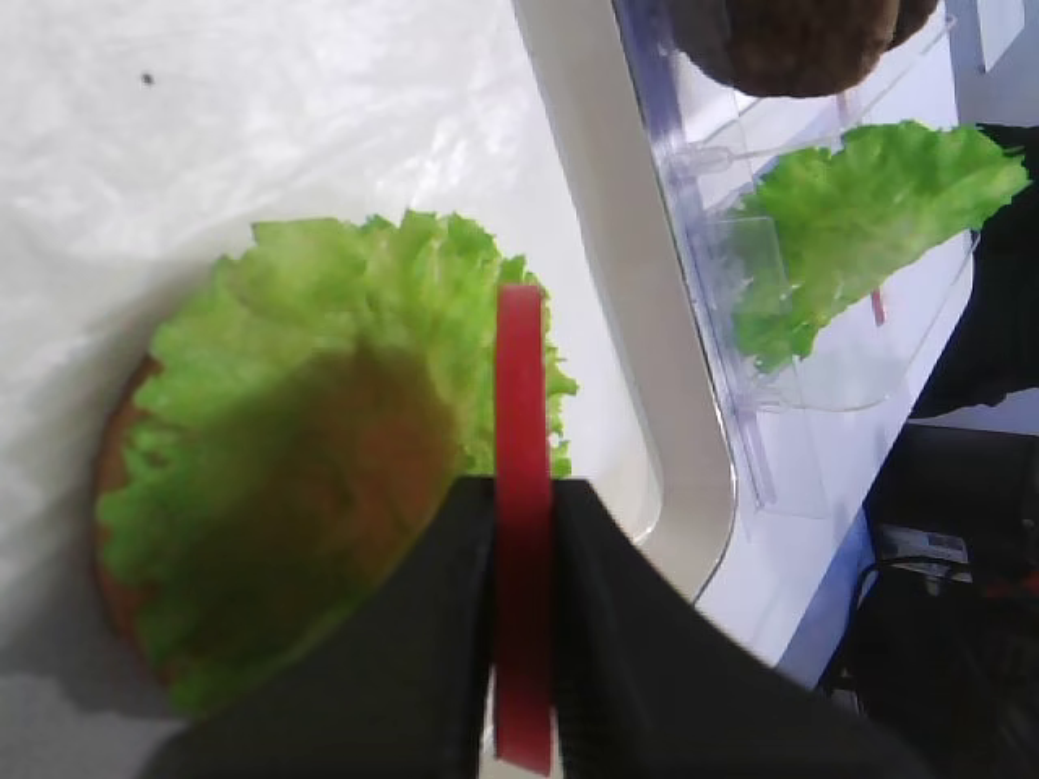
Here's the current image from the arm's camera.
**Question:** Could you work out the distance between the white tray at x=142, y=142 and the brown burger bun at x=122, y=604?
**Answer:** 8.5 cm

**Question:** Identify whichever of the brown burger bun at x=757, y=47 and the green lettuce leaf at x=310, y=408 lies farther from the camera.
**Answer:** The brown burger bun

